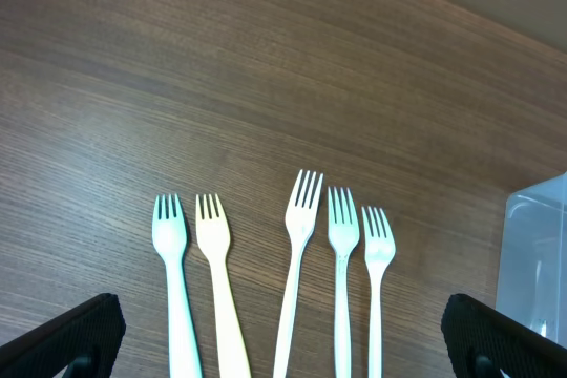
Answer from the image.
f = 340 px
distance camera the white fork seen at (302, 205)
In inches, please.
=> Roughly 11.9 inches
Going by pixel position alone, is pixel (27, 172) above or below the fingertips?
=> Above
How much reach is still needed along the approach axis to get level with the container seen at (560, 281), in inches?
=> Roughly 5.2 inches
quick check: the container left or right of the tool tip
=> Right
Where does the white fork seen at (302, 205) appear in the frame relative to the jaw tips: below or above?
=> Above
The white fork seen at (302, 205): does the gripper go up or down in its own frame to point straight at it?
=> Down
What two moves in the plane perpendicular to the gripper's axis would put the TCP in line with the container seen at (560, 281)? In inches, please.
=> 8.4 inches right, 4.2 inches down
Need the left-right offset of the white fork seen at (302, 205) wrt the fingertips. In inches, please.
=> 0.6 inches right
